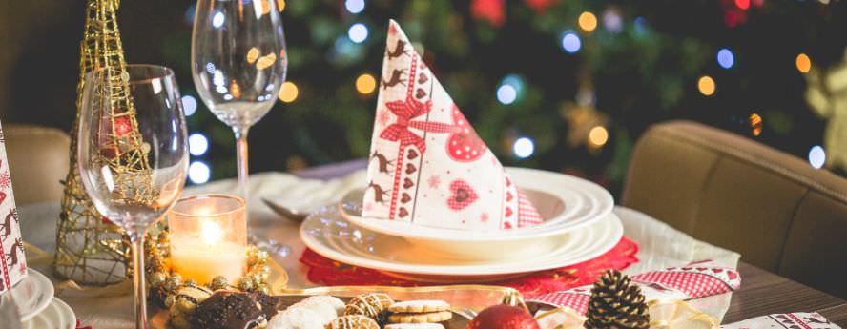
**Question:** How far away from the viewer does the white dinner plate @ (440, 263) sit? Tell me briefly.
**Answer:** Depth: 1115 mm.

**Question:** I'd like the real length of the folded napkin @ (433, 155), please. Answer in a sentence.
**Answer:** It comes to about 192 mm.

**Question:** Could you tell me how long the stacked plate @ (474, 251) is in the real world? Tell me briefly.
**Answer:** Approximately 269 mm.

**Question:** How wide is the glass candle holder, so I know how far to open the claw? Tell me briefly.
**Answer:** roughly 62 mm

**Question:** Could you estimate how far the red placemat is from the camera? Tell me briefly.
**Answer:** 1102 mm.

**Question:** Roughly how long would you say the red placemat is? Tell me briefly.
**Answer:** close to 284 mm

